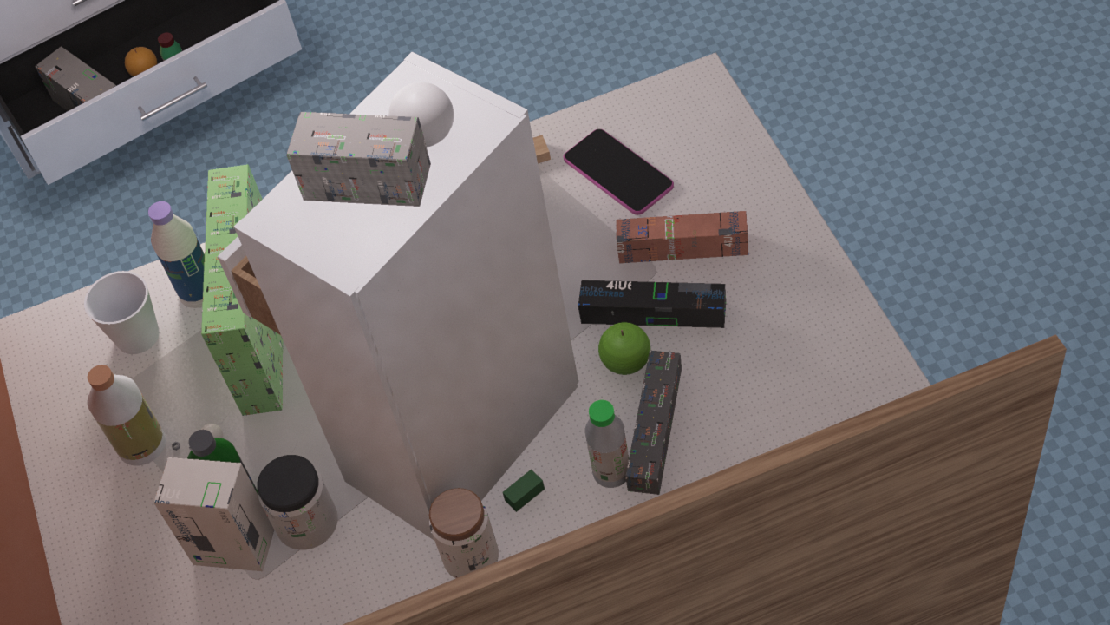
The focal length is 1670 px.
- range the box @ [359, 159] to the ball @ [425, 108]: 0.3 feet
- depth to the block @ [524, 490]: 6.7 feet
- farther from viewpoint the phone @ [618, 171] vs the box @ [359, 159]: The phone
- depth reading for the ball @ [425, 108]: 5.5 feet
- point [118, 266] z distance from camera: 11.2 feet
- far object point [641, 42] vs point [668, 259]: Point [641, 42]
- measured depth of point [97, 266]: 11.2 feet
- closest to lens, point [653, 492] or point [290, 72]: Point [653, 492]
